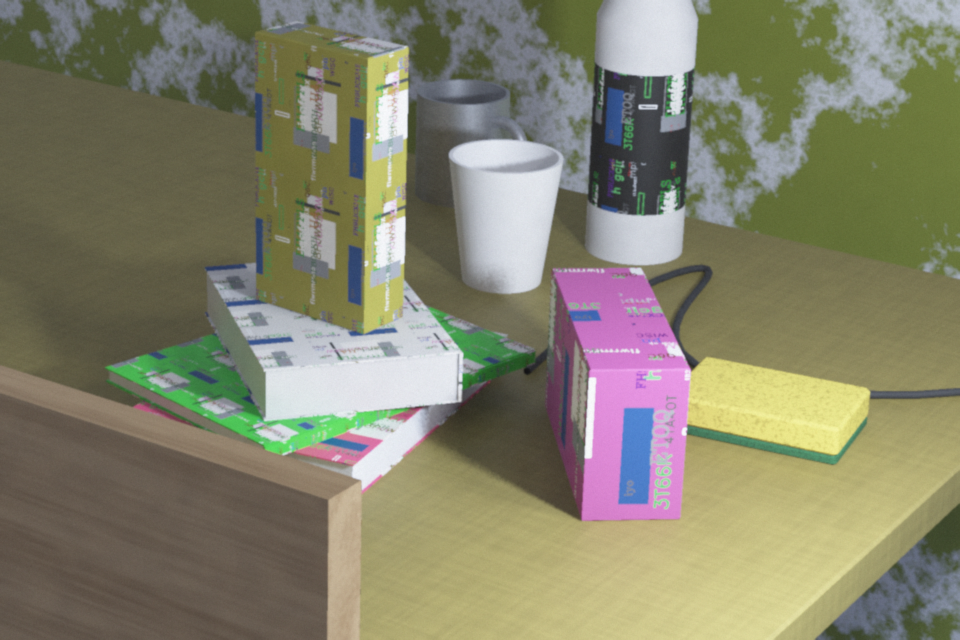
Depth of the box @ (616, 394) from the viewer, in meters? A rough figure will do.
Answer:
~1.3 metres
Which has the larger depth value, the book @ (329, 355) or the cup @ (504, 211)?
Answer:
the cup
